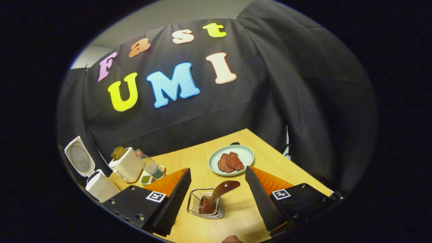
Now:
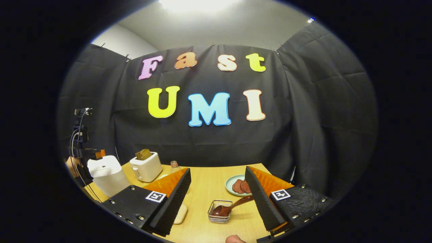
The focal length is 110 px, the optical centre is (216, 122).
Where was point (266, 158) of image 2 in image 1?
[250, 121]
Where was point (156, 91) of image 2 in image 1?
[115, 85]
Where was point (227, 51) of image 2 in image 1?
[182, 27]
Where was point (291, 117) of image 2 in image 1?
[265, 72]
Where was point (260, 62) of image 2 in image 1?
[220, 29]
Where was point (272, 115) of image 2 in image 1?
[244, 74]
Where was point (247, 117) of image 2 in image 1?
[216, 81]
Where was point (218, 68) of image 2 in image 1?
[174, 42]
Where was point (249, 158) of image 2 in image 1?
[231, 125]
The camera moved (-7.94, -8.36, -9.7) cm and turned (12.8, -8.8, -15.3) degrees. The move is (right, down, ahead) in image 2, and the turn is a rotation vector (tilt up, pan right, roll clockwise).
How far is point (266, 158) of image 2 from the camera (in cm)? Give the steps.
Same point in image 1: (250, 121)
Lens distortion: too large to triangulate
Depth ≈ 80.2 cm
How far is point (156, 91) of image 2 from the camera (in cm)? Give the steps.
Same point in image 1: (115, 85)
Lens distortion: too large to triangulate
Depth ≈ 87.1 cm
